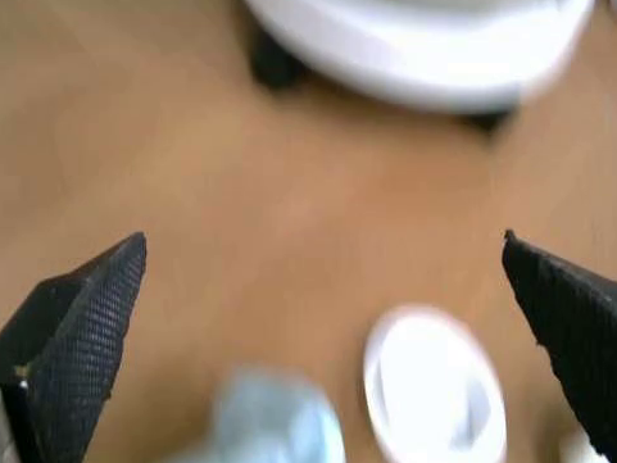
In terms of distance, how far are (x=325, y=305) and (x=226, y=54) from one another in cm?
28.0

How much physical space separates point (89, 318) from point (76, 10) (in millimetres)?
536

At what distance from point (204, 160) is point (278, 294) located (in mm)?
135

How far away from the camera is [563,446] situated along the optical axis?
31.0cm

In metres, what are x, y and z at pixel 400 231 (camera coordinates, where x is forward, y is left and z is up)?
(0.393, -0.085, 0.000)

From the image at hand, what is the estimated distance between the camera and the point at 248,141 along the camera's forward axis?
426mm

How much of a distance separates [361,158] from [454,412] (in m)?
0.211

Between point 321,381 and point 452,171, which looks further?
point 452,171

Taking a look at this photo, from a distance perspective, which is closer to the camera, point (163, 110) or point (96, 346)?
point (96, 346)

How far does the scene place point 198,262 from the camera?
34.6 centimetres

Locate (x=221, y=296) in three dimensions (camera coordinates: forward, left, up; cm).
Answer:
(33.2, 7.1, -4.0)

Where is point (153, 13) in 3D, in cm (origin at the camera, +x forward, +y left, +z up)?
(52.2, 19.9, 20.9)

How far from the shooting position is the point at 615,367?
0.285 ft

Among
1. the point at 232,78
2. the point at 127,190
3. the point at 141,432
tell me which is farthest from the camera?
the point at 232,78

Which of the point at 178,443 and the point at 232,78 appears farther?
the point at 232,78

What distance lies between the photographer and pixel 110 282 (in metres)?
0.095

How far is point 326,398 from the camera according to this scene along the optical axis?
0.302 meters

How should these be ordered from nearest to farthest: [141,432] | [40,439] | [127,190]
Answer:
[40,439], [141,432], [127,190]

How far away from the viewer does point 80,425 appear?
8.1 cm

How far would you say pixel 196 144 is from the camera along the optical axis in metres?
0.415

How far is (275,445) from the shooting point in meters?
0.234

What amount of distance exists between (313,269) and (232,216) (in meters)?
0.083

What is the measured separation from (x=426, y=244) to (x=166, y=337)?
23.6cm
